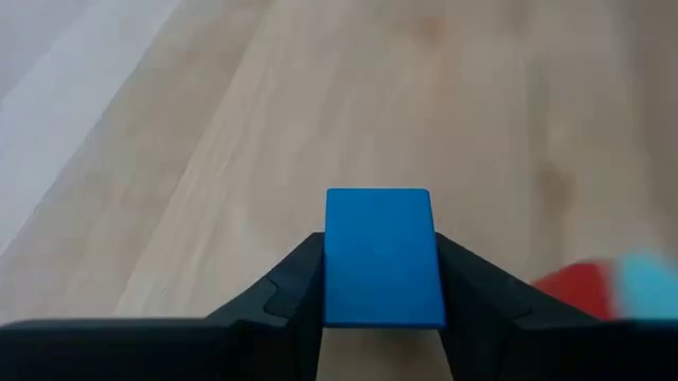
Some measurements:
* **depth reading for the spot at (440, 62):** 16.8cm
* **the spot at (360, 334) depth:** 11.0cm
* **straight-line distance the spot at (147, 104) to the spot at (630, 39):** 24.3cm
* **the spot at (185, 234) depth estimate:** 12.4cm
* **front-most of the spot at (630, 39), the spot at (600, 245):** The spot at (600, 245)
